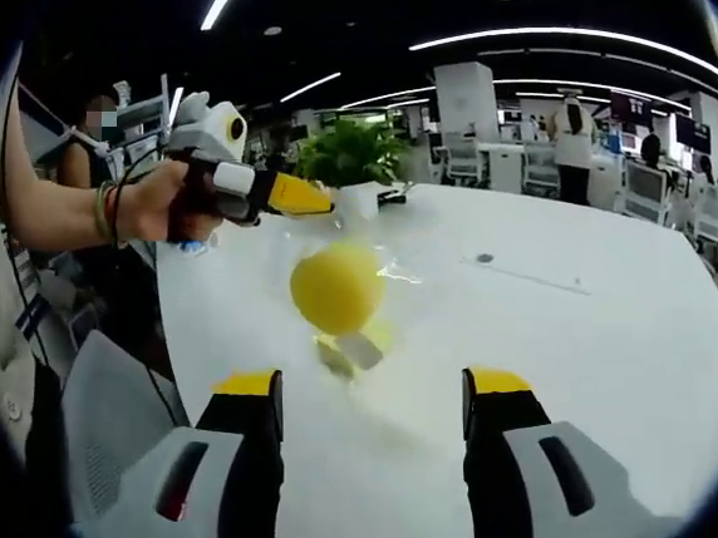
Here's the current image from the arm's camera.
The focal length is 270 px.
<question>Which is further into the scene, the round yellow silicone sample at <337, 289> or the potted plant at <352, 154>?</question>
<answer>The potted plant</answer>
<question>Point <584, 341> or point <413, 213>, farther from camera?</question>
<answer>Point <413, 213></answer>
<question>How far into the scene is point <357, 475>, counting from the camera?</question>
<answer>0.20 m</answer>
